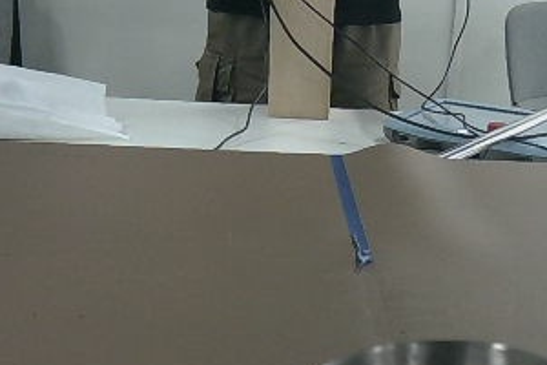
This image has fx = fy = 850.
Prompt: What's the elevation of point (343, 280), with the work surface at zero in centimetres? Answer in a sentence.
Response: It's 0.0 centimetres up.

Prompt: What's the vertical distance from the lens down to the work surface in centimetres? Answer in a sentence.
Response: It's 18.7 centimetres up.

